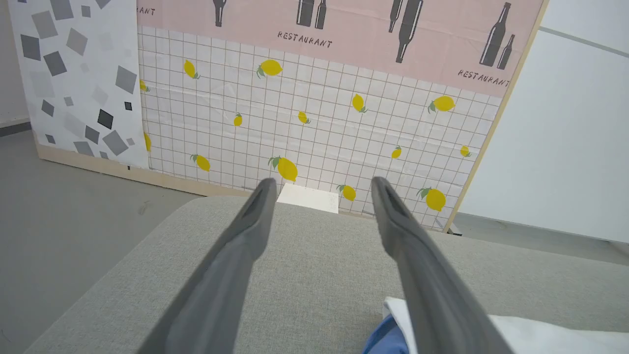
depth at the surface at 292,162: 95 centimeters.
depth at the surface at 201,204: 43 centimeters.
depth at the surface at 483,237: 111 centimeters.
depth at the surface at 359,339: 23 centimeters.
